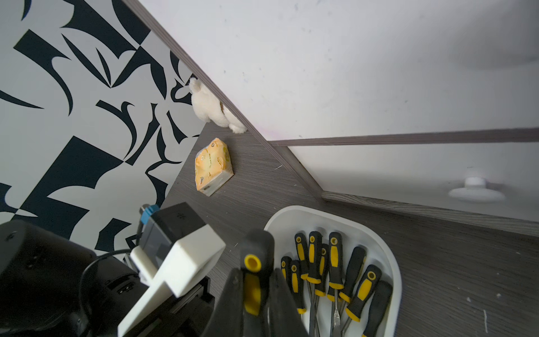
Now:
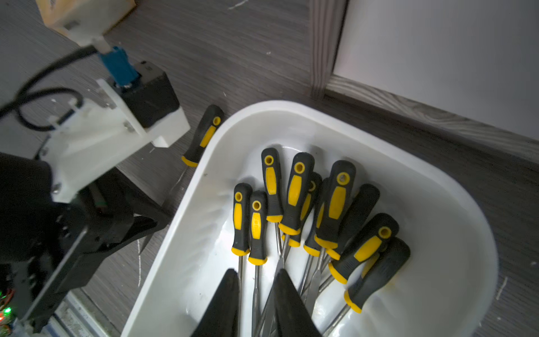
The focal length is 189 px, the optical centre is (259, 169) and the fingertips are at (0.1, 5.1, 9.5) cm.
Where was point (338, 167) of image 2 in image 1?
[330, 235]
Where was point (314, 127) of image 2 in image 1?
[316, 217]
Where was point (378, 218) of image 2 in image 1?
[367, 267]
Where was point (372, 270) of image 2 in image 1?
[371, 306]
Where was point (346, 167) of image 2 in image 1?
[335, 235]
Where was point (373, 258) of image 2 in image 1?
[370, 296]
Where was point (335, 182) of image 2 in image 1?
[330, 244]
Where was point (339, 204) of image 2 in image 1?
[335, 257]
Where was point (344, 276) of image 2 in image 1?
[356, 315]
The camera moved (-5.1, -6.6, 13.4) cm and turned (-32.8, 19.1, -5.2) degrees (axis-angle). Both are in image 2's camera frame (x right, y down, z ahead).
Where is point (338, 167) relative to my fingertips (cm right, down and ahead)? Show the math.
Same point in image 1: (330, 235)
Lens distortion: small
With the camera's turn undone = (330, 235) rotated by (32.8, -19.1, 5.2) degrees = (260, 125)
Shift in x = 260 − 338 = -78 px
Pixels from centre = 260 − 259 = 1 px
Depth = (focal length × move right − pixels from centre × move ahead) ÷ shift = (189 × (-5.1) − 1 × 13.4) ÷ (-78) = (-963.9 − 13.4) ÷ (-78) = -977.3 ÷ (-78) = 12.5 cm
Right of the camera = (x − centre x) × depth ÷ focal length = (338 − 259) × 12.5 ÷ 189 = 5.2 cm
Down from the camera = (y − centre y) × depth ÷ focal length = (167 − 169) × 12.5 ÷ 189 = -0.1 cm
Offset = (right, down, depth) − fingertips = (5.2, -0.1, 12.5) − (0.1, 5.1, 9.5) = (5.1, -5.2, 3.0) cm
Between the fingers? no
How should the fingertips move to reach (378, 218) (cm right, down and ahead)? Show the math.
Same point in image 1: (367, 267)
Lens distortion: small
With the camera's turn undone = (367, 267) rotated by (32.8, -19.1, 5.2) degrees = (284, 152)
Shift in x = 284 − 378 = -94 px
Pixels from centre = 284 − 259 = 25 px
Depth = (focal length × move right − pixels from centre × move ahead) ÷ shift = (189 × (-5.1) − 25 × 13.4) ÷ (-94) = (-963.9 − 335) ÷ (-94) = -1298.9 ÷ (-94) = 13.8 cm
Right of the camera ≈ 8.7 cm
Down from the camera ≈ 3.3 cm
Offset = (right, down, depth) − fingertips = (8.7, 3.3, 13.8) − (0.1, 5.1, 9.5) = (8.6, -1.8, 4.3) cm
Between the fingers? no
